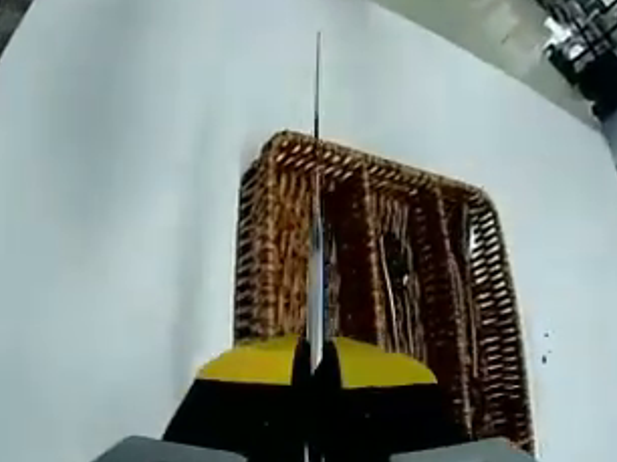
Give the depth of the surface at (335,208) relative to the camera. Reply in plain English. Answer: That's 36.7cm.
I want to know how far the surface at (454,364) is from the camera. Reply in plain English. Answer: Its depth is about 33.5cm.
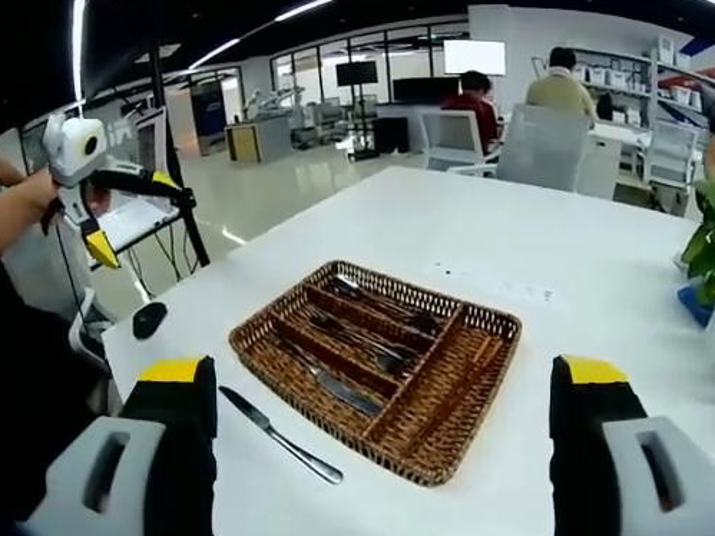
Give the depth of the surface at (330,235) relative to the camera. Reply in plain English. Answer: That's 78.8cm.
I want to know how far the surface at (486,13) is from the camera. Reply in plain English. Answer: Its depth is about 324.8cm.
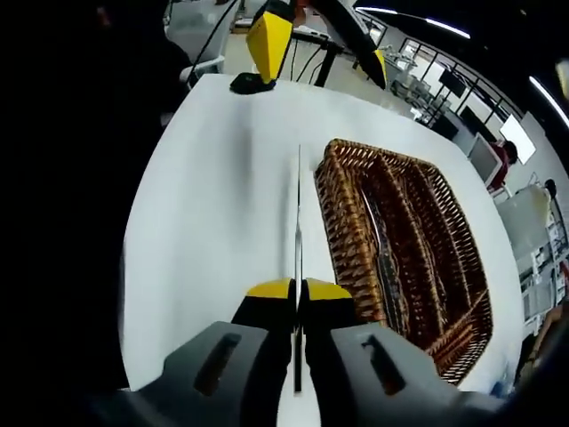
Give the depth of the surface at (434,246) relative to the camera. Reply in plain English. Answer: That's 21.7cm.
I want to know how far the surface at (340,94) is from the camera. Reply in plain English. Answer: Its depth is about 52.2cm.
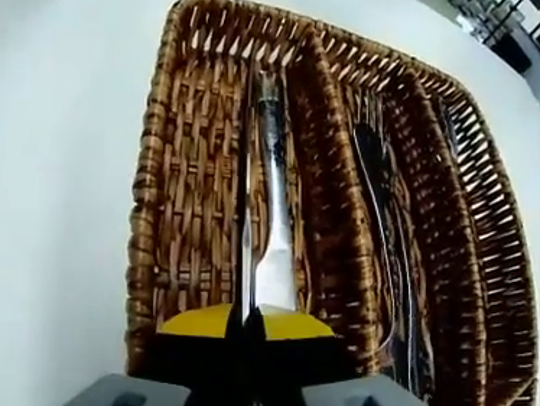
Give the depth of the surface at (292,38) relative to the camera. Reply in plain English. Answer: That's 18.1cm.
I want to know how far the surface at (415,389) is from the camera. Reply in plain English. Answer: Its depth is about 15.0cm.
